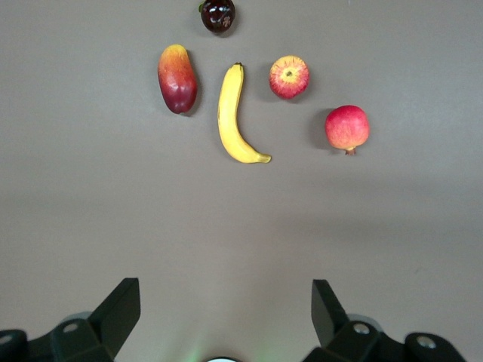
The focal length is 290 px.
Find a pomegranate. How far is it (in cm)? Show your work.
Location: (346, 124)
Opposite edges: (333, 145), (361, 109)
Size in the image = sqrt((361 - 333)^2 + (145 - 109)^2) = 46 px
Actual size ≈ 7.6 cm
Distance from the camera = focal length * actual size / size in the image = 290 * 7.6 / 46 = 47.9 cm
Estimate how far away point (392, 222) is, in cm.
58.7
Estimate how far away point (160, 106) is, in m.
0.58
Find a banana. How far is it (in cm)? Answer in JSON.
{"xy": [237, 147], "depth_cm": 55.1}
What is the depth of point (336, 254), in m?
0.61
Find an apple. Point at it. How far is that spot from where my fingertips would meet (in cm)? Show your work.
Where the fingertips would meet: pixel (225, 294), depth ≈ 16.4 cm
Apple: pixel (289, 78), depth ≈ 49.3 cm
Ahead = object depth - fingertip depth = 49.3 - 16.4 = 32.9 cm
Right of the fingertips ≈ 8.7 cm
Down from the fingertips ≈ -24.1 cm
Total distance = sqrt(ahead^2 + right^2 + down^2) = sqrt(32.9^2 + 8.7^2 + (-24.1)^2) = 41.7 cm
